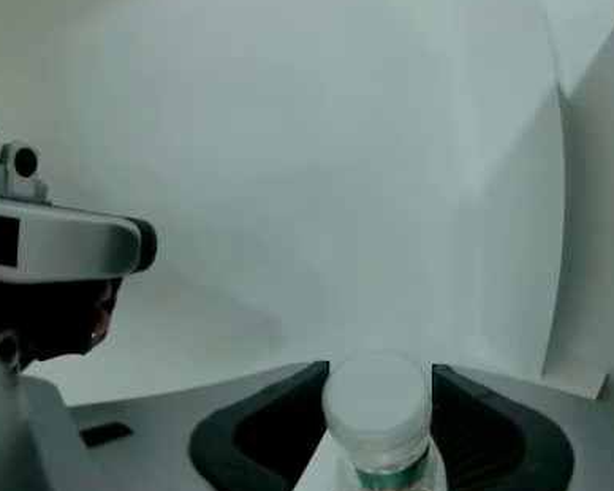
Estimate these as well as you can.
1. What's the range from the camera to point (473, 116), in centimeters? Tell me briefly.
Looks like 28.8 centimeters.
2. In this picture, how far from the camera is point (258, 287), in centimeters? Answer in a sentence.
Its depth is about 25.9 centimeters.
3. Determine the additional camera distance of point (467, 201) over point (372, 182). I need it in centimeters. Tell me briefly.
By about 5.0 centimeters.
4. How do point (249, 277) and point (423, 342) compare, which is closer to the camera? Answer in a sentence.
The nearer one is point (249, 277).
